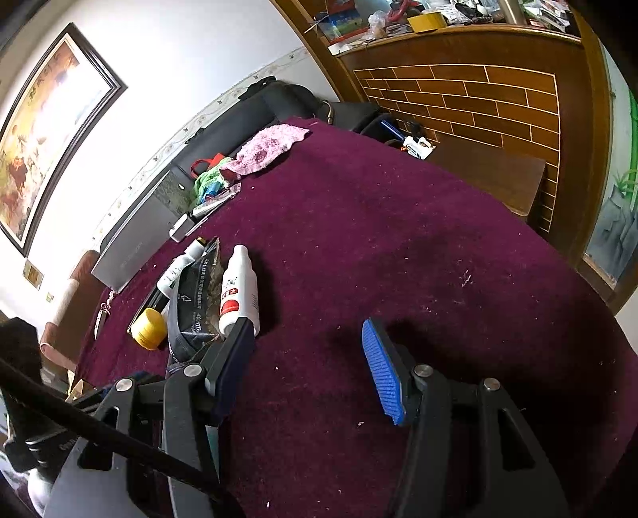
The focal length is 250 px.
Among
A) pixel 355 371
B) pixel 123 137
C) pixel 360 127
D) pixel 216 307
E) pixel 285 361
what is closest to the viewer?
pixel 355 371

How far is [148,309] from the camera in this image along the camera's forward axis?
236 millimetres

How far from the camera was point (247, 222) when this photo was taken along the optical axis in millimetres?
300

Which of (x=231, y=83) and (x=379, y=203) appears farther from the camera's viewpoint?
(x=231, y=83)

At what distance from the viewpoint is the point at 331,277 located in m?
0.17

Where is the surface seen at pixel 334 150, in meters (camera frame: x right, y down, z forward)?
(0.035, -0.140, 0.286)

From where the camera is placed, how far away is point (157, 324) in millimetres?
230

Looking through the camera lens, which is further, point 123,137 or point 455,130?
point 123,137

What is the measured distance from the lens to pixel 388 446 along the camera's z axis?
8.6 cm

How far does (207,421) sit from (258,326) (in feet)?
0.34

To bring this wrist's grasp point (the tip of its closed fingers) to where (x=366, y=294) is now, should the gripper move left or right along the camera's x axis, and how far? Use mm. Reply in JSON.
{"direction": "right", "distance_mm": 35}

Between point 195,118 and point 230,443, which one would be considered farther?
point 195,118

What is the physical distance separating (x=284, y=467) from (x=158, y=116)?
5.934 ft

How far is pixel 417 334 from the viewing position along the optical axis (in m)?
0.11

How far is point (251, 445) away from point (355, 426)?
0.225 feet

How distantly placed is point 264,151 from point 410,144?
0.72m

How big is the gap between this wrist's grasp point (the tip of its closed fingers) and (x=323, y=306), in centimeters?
3.3

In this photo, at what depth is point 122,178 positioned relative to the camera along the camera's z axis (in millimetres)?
1313

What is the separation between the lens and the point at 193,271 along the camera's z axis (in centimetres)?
20.4

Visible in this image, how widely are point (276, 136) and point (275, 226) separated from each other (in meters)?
0.22

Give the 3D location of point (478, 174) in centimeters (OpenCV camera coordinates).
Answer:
(43.3, -22.1, 47.8)

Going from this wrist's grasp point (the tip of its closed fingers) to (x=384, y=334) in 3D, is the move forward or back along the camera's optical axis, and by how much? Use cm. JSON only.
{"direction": "back", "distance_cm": 3.2}

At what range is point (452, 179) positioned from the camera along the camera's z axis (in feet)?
0.52

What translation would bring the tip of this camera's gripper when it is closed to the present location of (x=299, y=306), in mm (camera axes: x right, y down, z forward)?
(-6, -6, 42)

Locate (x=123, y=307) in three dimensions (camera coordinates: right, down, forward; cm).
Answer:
(-39.6, 9.7, 41.6)

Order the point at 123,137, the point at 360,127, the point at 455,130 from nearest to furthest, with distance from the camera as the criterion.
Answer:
the point at 455,130, the point at 360,127, the point at 123,137

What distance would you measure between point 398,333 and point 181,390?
0.345ft
